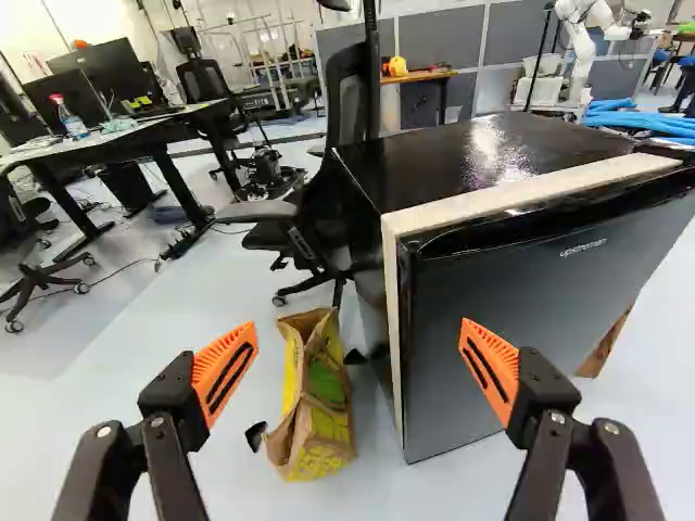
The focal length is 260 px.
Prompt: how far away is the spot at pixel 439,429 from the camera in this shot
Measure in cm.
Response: 61.6 centimeters from the camera.

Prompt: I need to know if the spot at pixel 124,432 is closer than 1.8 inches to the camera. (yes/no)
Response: no

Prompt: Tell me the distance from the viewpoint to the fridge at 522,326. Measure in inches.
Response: I'd say 15.9 inches.

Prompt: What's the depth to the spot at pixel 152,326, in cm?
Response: 134.1 centimeters.

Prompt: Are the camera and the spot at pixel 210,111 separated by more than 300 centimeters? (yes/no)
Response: no

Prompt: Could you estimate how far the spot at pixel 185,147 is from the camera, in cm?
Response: About 451.8 centimeters from the camera.

